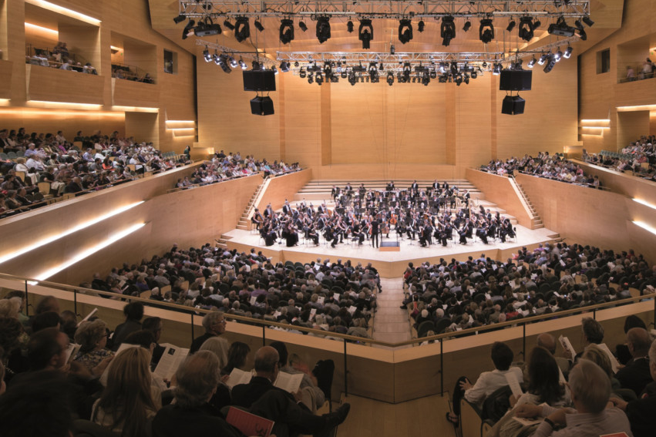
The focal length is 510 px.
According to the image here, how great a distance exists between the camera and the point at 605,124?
849 inches

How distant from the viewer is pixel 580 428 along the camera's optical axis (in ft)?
7.30

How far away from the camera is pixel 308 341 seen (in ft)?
17.2

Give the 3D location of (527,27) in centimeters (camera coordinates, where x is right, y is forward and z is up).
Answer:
(518, 1232, 496)

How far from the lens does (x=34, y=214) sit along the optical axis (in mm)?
10259

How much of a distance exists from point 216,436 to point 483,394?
6.44 ft

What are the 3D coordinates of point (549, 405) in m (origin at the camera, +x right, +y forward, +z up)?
(1.18, 2.70, -0.98)

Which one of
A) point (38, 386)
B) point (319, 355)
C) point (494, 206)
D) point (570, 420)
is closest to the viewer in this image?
point (38, 386)

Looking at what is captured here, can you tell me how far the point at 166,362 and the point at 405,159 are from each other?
25006 millimetres

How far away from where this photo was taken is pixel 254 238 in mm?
18959

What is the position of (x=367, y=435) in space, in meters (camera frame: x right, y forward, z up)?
(0.35, 4.42, -1.78)

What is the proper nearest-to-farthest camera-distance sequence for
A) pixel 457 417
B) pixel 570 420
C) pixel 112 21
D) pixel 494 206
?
pixel 570 420, pixel 457 417, pixel 112 21, pixel 494 206

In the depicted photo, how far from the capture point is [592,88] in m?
22.4

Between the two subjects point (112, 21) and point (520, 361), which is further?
point (112, 21)

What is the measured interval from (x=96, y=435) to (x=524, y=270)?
32.8ft

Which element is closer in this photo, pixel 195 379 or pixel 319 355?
pixel 195 379

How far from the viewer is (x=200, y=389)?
2396 millimetres

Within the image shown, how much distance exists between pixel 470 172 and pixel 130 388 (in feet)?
80.7

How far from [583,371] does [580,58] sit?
2598 centimetres

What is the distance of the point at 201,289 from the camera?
10.00 meters

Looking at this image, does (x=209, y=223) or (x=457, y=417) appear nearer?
(x=457, y=417)

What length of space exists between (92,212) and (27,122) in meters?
6.19

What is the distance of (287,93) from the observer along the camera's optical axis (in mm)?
26338
